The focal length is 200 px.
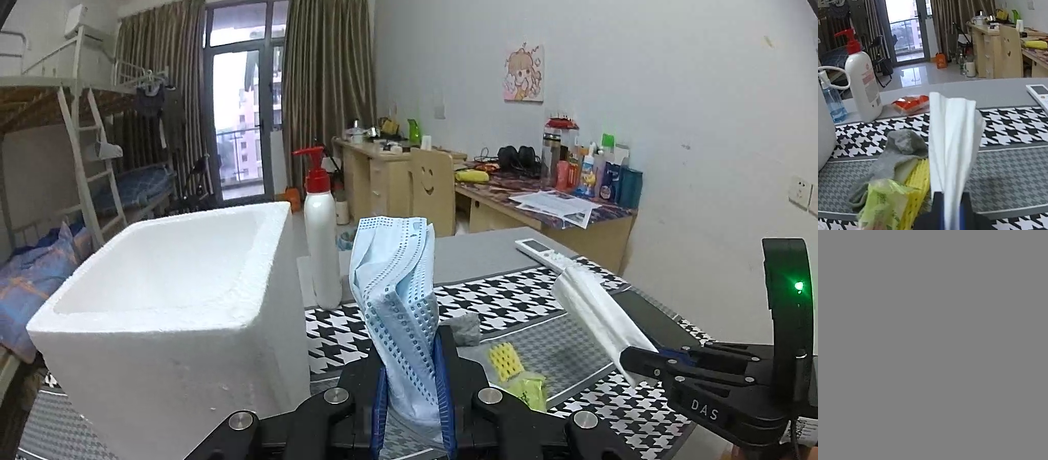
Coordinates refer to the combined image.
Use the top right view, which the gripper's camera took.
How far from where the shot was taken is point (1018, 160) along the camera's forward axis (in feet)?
0.823

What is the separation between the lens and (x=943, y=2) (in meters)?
3.254

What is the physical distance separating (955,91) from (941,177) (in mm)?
370

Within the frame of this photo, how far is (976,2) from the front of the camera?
3241mm

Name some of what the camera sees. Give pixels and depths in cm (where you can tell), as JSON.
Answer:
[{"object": "folded white tissue", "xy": [954, 139], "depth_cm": 13.9}, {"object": "grey sock", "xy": [898, 155]}, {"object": "yellow sponge cloth", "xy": [917, 195], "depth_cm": 20.2}, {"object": "green tissue pack", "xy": [881, 208], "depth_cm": 15.9}, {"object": "blue spray bottle", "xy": [834, 101], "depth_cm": 43.9}, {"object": "white pump bottle", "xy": [861, 79], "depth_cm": 37.8}]

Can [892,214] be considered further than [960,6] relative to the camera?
No

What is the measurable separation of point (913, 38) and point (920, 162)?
3919 millimetres

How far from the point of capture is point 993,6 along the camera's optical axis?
10.444 feet

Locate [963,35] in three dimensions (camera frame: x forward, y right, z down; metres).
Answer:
(2.997, 0.446, -1.273)

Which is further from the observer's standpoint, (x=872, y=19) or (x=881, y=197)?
(x=872, y=19)

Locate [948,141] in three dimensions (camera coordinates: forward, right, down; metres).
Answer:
(0.142, 0.011, 0.019)

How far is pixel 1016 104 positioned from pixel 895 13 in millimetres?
3858

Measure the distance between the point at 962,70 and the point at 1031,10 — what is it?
1.448 meters

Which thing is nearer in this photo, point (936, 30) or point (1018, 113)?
point (1018, 113)

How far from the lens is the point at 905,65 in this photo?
395.8cm

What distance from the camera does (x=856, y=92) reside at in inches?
15.04

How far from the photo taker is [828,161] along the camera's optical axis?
31.8 centimetres

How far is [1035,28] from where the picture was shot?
1.804 metres
